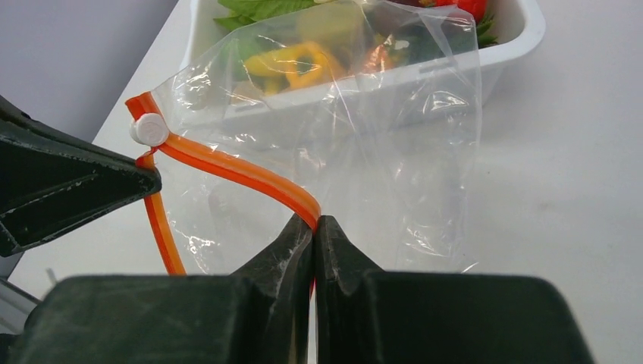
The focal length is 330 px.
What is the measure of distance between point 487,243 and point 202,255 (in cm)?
39.1

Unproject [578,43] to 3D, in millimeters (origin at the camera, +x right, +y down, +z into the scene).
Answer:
(365, -192, 454)

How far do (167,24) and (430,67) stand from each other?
642 millimetres

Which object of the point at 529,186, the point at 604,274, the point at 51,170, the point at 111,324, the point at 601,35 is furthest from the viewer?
the point at 601,35

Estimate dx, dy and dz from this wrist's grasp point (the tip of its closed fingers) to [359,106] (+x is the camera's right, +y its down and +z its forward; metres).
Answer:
(0.054, -0.112, 0.264)

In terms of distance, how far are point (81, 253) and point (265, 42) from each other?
465mm

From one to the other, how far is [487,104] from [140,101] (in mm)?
446

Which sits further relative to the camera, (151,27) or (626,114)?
(151,27)

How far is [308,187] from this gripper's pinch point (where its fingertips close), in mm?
333

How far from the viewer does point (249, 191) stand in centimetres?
50.6

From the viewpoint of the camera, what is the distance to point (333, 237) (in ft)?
0.359

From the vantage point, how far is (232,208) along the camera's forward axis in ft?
1.652

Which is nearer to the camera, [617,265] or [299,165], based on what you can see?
[617,265]

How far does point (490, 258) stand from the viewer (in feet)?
1.260

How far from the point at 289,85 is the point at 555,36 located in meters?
0.390

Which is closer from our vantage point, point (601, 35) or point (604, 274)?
point (604, 274)

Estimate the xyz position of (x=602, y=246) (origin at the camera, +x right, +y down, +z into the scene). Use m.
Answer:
(0.315, 0.073, 0.359)

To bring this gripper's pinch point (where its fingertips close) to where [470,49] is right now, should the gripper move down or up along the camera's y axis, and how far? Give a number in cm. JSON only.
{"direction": "up", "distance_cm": 15.3}

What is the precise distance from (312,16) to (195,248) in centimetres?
37.1

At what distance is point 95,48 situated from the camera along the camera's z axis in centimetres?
64.3

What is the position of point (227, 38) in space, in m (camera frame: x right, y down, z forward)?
(-0.143, -0.223, 0.511)

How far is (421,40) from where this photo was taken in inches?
15.08

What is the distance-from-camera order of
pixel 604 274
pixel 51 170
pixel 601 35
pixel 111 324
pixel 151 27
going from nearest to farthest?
pixel 111 324 < pixel 51 170 < pixel 604 274 < pixel 601 35 < pixel 151 27

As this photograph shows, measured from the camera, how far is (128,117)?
646 mm

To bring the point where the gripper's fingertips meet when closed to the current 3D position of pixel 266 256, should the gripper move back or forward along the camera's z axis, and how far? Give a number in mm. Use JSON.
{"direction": "back", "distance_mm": 58}

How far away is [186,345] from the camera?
0.100 feet

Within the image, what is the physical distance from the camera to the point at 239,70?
488 millimetres
